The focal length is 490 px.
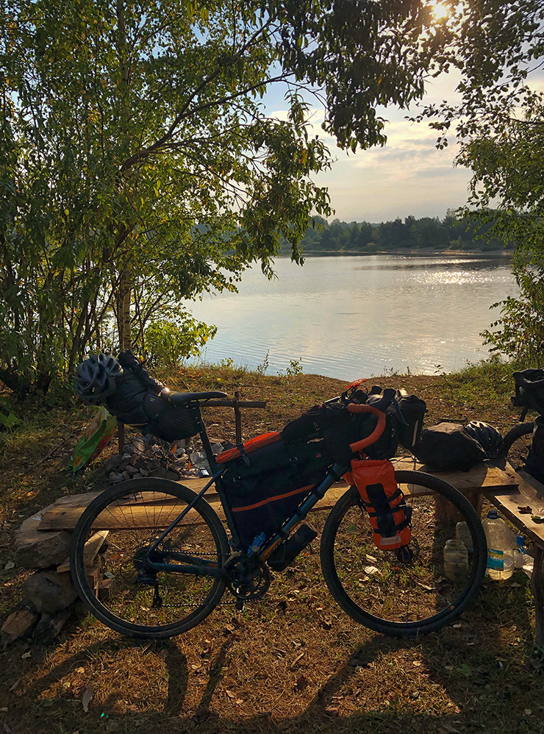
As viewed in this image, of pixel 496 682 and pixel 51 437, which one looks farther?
pixel 51 437

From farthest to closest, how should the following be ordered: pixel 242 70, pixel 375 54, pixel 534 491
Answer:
pixel 242 70
pixel 375 54
pixel 534 491

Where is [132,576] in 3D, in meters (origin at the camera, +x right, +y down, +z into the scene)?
(-1.10, 1.66, 3.85)

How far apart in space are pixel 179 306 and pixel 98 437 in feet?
17.9

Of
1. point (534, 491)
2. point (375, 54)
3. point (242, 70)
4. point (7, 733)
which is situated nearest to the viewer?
point (7, 733)

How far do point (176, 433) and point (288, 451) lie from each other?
0.72 meters

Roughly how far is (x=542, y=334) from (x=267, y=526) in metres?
8.91

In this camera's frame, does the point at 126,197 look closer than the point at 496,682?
No

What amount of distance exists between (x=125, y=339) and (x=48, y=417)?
2250 mm

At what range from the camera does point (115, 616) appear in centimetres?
314

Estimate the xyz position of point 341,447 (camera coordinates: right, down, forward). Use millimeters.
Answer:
(423, 491, 2957)

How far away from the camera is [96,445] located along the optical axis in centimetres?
534

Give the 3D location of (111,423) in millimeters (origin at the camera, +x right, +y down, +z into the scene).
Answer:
(-1719, 602, 5191)

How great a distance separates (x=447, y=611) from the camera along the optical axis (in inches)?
123

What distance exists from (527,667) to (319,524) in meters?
2.12

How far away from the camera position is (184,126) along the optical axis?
7.93 meters

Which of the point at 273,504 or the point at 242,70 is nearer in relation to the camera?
the point at 273,504

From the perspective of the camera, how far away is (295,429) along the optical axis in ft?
9.76

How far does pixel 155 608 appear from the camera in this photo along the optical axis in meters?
3.43

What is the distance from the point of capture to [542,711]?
8.38 feet

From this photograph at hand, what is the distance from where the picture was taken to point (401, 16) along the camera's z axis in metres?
5.39

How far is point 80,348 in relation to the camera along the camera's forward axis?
334 inches

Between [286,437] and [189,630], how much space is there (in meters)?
1.55
